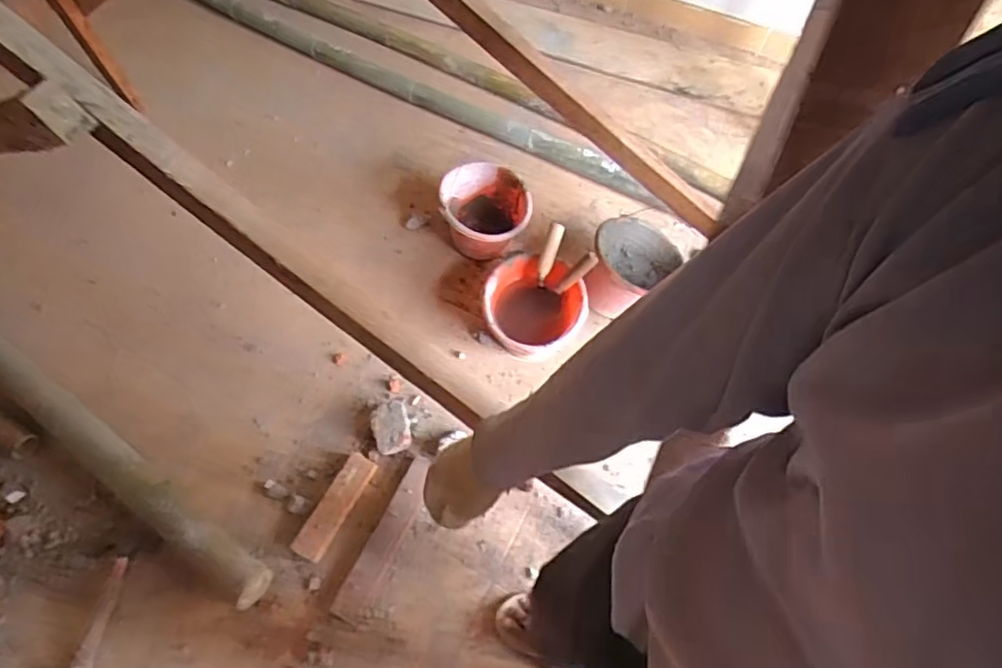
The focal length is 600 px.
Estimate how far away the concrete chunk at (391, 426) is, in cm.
133.5
